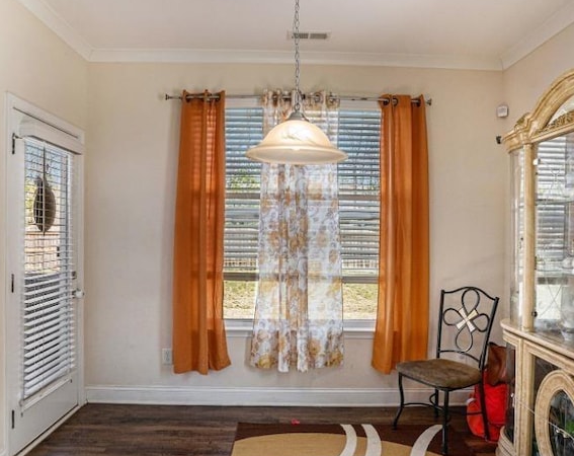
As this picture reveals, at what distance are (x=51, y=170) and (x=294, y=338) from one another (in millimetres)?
2185

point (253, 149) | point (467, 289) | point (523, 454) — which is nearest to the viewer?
point (253, 149)

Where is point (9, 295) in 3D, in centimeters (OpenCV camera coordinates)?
(-165, 40, 252)

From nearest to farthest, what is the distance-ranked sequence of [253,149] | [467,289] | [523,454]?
[253,149]
[523,454]
[467,289]

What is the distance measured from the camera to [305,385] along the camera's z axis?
342 cm

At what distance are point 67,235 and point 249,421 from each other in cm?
196

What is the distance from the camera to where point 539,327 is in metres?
2.37

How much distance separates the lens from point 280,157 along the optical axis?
83.7 inches

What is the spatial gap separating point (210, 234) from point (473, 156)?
2.25 meters

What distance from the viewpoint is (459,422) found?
315 centimetres

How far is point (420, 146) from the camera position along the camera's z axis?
328cm

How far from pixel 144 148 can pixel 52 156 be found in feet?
2.23

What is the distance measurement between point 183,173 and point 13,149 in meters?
1.13

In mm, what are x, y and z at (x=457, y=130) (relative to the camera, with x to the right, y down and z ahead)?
(1414, -812, 3372)

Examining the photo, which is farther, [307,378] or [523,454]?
[307,378]

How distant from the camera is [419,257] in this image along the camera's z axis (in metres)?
3.28

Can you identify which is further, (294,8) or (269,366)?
(269,366)

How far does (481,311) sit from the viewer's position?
11.2ft

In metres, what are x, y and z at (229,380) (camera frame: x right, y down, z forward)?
(-0.47, 1.25, 3.42)

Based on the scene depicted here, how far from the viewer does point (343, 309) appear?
3.44 metres

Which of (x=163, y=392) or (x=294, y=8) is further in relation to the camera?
(x=163, y=392)

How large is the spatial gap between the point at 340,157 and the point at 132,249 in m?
2.13

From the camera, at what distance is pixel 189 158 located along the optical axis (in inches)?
130
